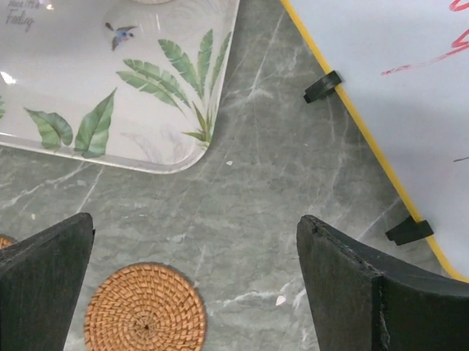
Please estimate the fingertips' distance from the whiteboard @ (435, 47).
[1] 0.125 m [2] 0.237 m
[2] 0.237 m
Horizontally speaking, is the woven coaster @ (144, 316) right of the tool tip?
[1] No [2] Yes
[1] No
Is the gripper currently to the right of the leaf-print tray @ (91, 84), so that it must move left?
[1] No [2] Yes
[2] Yes
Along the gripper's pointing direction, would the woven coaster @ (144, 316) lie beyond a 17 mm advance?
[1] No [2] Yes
[2] Yes
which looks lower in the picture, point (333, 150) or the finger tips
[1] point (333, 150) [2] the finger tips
[2] the finger tips
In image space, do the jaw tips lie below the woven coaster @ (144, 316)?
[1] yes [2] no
[2] no
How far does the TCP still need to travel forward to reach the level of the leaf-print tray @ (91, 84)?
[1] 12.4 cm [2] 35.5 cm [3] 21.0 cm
[3] 21.0 cm
